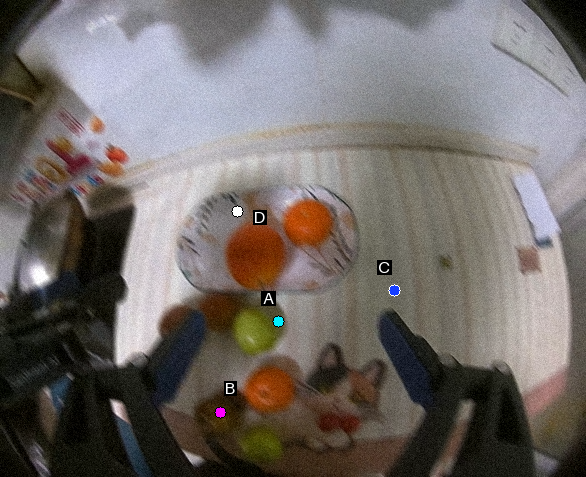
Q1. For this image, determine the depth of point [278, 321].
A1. 0.303 m.

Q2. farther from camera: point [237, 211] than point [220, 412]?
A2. Yep.

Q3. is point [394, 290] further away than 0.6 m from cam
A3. Nope.

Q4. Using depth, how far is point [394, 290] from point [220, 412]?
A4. 0.289 m.

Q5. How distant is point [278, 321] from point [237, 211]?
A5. 0.185 m.

